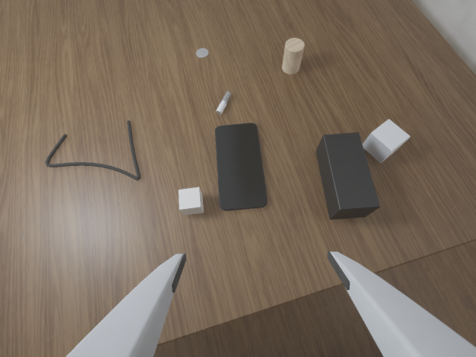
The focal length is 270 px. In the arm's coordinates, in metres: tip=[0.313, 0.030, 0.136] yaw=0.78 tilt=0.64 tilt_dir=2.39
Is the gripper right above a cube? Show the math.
Cube: at (190, 201)
Spot straight below the gripper: (252, 277)
Offset right in the image ~ -0.083 m
Offset up in the image ~ 0.100 m
Image right, in the arm's axes = (cos(yaw), sin(yaw)) = (cos(0.78), sin(0.78)) = (0.711, 0.703)
Image up, in the arm's axes = (-sin(yaw), cos(yaw)) = (-0.703, 0.711)
Move = offset right * image right + offset up * image up = -0.083 * (0.711, 0.703) + 0.100 * (-0.703, 0.711) = (-0.129, 0.013) m
Target = tip + move = (0.313, 0.030) + (-0.129, 0.013) = (0.184, 0.043) m
Length of the move = sqrt((-0.129)**2 + 0.013**2) = 0.130 m
Lined up (within 0.02 m)? 0.130 >= 0.02, so no
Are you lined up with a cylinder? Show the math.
Cylinder: at (292, 56)
Spot straight below the gripper: (252, 277)
Offset right in the image ~ 0.079 m
Offset up in the image ~ 0.348 m
Image right, in the arm's axes = (cos(yaw), sin(yaw)) = (cos(0.78), sin(0.78)) = (0.711, 0.703)
Image up, in the arm's axes = (-sin(yaw), cos(yaw)) = (-0.703, 0.711)
Move = offset right * image right + offset up * image up = 0.079 * (0.711, 0.703) + 0.348 * (-0.703, 0.711) = (-0.188, 0.303) m
Target = tip + move = (0.313, 0.030) + (-0.188, 0.303) = (0.125, 0.333) m
Length of the move = sqrt((-0.188)**2 + 0.303**2) = 0.357 m
Lined up (within 0.02 m)? 0.357 >= 0.02, so no
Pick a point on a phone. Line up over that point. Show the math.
Phone: at (239, 167)
Spot straight below the gripper: (252, 277)
Offset right in the image ~ -0.014 m
Offset up in the image ~ 0.159 m
Image right, in the arm's axes = (cos(yaw), sin(yaw)) = (cos(0.78), sin(0.78)) = (0.711, 0.703)
Image up, in the arm's axes = (-sin(yaw), cos(yaw)) = (-0.703, 0.711)
Move = offset right * image right + offset up * image up = -0.014 * (0.711, 0.703) + 0.159 * (-0.703, 0.711) = (-0.122, 0.103) m
Target = tip + move = (0.313, 0.030) + (-0.122, 0.103) = (0.191, 0.133) m
Length of the move = sqrt((-0.122)**2 + 0.103**2) = 0.160 m
Lined up to begin with (within 0.02 m)? 0.160 >= 0.02, so no
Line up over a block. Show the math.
Block: at (384, 140)
Spot straight below the gripper: (252, 277)
Offset right in the image ~ 0.196 m
Offset up in the image ~ 0.179 m
Image right, in the arm's axes = (cos(yaw), sin(yaw)) = (cos(0.78), sin(0.78)) = (0.711, 0.703)
Image up, in the arm's axes = (-sin(yaw), cos(yaw)) = (-0.703, 0.711)
Move = offset right * image right + offset up * image up = 0.196 * (0.711, 0.703) + 0.179 * (-0.703, 0.711) = (0.014, 0.265) m
Target = tip + move = (0.313, 0.030) + (0.014, 0.265) = (0.327, 0.295) m
Length of the move = sqrt(0.014**2 + 0.265**2) = 0.265 m
Lined up to begin with (within 0.02 m)? 0.265 >= 0.02, so no
